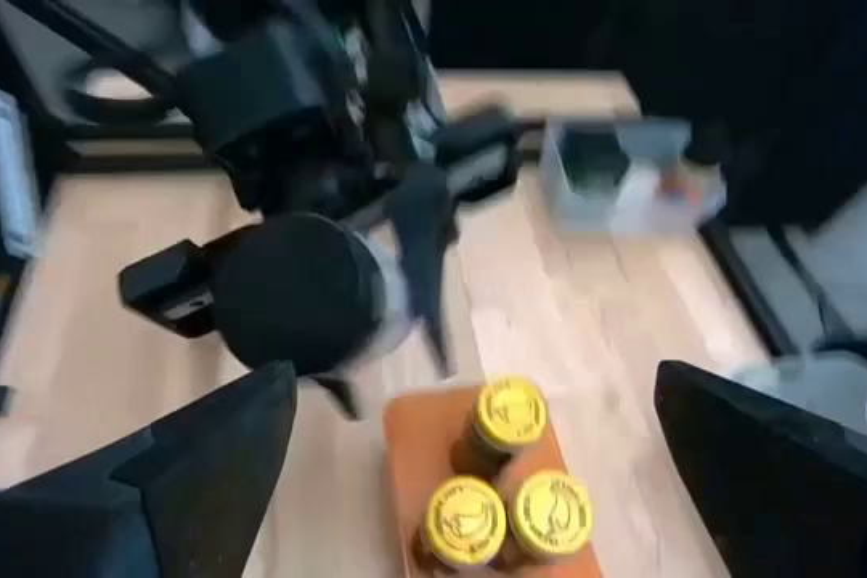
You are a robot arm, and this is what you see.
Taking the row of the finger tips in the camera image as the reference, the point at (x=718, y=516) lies below it.
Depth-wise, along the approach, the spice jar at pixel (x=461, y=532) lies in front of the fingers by 13.5 cm.
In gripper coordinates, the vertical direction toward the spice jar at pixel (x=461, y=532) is down.
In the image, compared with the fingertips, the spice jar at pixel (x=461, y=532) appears lower.
